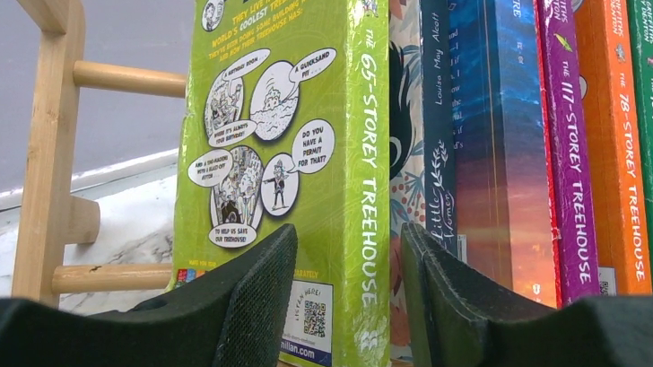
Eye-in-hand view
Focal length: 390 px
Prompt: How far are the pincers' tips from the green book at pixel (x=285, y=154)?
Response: About 43 mm.

